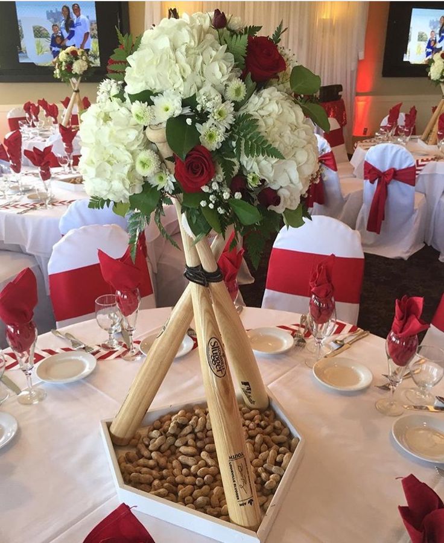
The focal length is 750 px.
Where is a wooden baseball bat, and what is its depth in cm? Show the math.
Pixel: (221, 405)
Opposite edges: (178, 203), (250, 528)
Span in the image = √((250 - 178)² + (528 - 203)²) = 333 px
True span ≈ 66.4 cm
Depth = focal length · true span / span in the image = 750 · 66.4 / 333 = 149.5 cm
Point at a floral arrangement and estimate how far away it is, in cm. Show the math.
Pixel: (204, 129)
Opposite edges: (84, 113), (316, 143)
Span in the image = √((316 - 84)² + (143 - 113)²) = 234 px
True span ≈ 43.9 cm
Depth = focal length · true span / span in the image = 750 · 43.9 / 234 = 140.7 cm
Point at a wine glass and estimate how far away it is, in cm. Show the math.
Pixel: (25, 358)
Opposite edges: (19, 324), (33, 403)
Span in the image = √((33 - 19)² + (403 - 324)²) = 80 px
True span ≈ 19.3 cm
Depth = focal length · true span / span in the image = 750 · 19.3 / 80 = 180.9 cm
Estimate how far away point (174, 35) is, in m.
1.385
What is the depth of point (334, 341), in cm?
210.1
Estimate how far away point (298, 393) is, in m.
1.873
